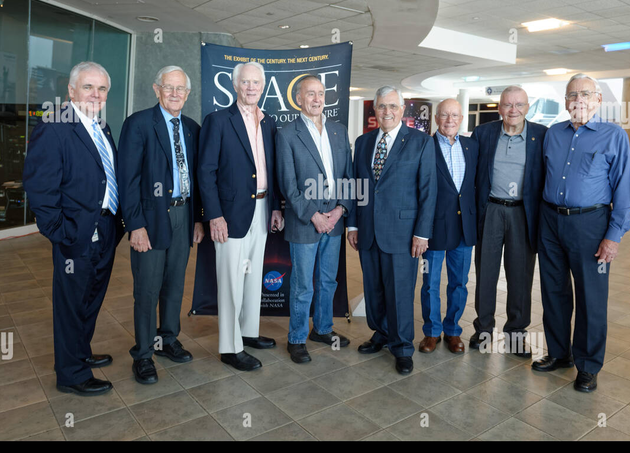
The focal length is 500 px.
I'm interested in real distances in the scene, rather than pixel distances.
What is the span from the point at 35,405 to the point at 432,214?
2562mm

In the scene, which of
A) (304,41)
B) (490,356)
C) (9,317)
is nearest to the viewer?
(490,356)

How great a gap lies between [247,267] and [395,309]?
1.02 m

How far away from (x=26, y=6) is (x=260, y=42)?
4.66 meters

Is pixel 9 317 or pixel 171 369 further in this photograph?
pixel 9 317

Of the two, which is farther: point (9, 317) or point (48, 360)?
point (9, 317)

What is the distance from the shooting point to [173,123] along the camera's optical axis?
3130mm

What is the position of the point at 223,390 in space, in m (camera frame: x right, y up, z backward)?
(-0.54, -0.97, -3.01)

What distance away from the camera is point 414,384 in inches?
121

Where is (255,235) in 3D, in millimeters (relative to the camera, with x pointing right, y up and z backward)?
(-389, -60, -3330)

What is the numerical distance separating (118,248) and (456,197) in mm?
5606

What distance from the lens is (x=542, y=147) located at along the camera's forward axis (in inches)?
127

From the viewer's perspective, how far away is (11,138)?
7450 mm

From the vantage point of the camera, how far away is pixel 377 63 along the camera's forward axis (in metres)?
13.9

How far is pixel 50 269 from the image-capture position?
5.83m

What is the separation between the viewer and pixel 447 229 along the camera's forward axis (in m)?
3.42

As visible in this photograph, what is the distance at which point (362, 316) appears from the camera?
14.5 ft

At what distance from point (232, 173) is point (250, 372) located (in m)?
1.28

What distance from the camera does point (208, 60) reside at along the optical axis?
3.82 m

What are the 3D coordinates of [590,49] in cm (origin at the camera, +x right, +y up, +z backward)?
(690, 442, -1216)

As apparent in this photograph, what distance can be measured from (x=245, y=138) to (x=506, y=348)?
7.81 feet
